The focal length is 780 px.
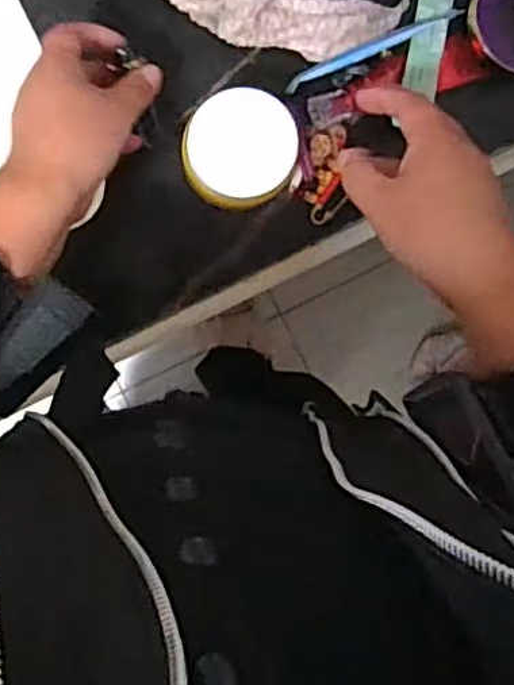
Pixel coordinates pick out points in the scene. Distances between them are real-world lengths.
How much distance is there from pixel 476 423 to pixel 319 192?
20.0 centimetres

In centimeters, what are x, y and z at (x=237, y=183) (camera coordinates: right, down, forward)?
(-1.2, -10.2, 48.7)

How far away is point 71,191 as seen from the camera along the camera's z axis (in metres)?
0.390

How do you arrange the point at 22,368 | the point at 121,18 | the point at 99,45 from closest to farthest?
the point at 22,368
the point at 99,45
the point at 121,18

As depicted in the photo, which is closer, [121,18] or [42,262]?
[42,262]

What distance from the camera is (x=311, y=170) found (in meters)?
0.521

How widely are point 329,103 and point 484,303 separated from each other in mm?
195

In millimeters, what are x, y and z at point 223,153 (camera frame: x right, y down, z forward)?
(-21, -120, 481)

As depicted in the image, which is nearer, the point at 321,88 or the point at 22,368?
the point at 22,368

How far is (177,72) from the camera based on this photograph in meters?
0.524

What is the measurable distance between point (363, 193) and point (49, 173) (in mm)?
169

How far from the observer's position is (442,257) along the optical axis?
1.299ft

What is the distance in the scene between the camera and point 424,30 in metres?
0.513

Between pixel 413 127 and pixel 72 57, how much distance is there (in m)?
0.199

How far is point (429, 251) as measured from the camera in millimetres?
399

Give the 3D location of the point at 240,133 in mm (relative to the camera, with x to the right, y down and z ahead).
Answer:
(-10, -132, 476)

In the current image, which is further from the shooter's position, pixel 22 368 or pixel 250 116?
pixel 250 116

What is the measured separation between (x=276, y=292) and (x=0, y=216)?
928 millimetres

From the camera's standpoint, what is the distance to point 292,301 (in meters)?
1.288

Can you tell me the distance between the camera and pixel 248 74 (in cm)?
52.4

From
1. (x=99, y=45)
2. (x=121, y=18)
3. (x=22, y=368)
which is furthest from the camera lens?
(x=121, y=18)

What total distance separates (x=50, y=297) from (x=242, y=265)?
199 mm

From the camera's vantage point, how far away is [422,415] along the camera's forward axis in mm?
401
